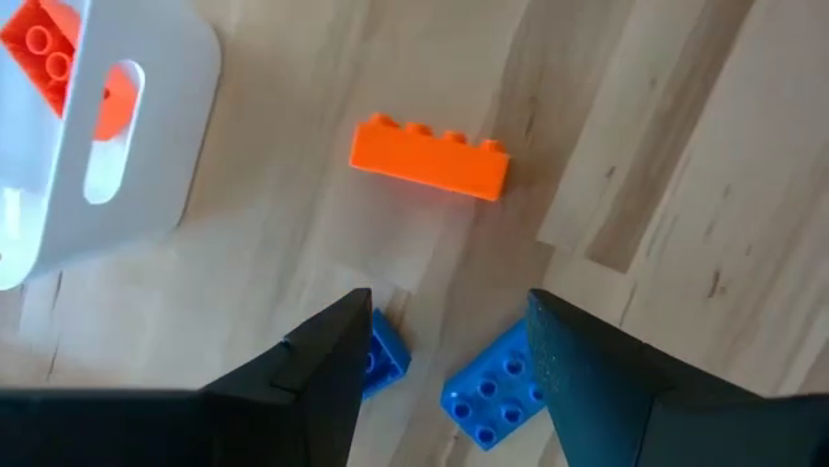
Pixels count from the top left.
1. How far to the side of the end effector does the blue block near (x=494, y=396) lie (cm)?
Maybe 2.5 centimetres right.
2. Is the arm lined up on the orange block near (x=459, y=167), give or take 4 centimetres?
Yep.
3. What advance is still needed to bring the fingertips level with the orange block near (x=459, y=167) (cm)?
7.5 centimetres ahead.
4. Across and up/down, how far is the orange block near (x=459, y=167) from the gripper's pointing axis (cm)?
It's 0.7 centimetres right and 2.3 centimetres up in the gripper's frame.
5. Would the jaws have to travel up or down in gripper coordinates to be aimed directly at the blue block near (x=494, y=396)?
In the end effector's frame, the vertical direction toward the blue block near (x=494, y=396) is down.
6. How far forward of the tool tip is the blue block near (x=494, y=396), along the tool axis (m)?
Looks like 0.059 metres.
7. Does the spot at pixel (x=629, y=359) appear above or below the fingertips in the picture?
The spot at pixel (x=629, y=359) appears below the fingertips in the picture.
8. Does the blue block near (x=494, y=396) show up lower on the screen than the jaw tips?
Yep.
